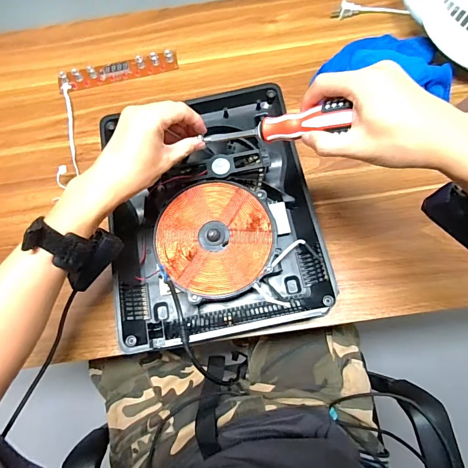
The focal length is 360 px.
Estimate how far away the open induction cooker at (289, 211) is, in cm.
50.6
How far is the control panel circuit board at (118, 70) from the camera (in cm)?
62.7
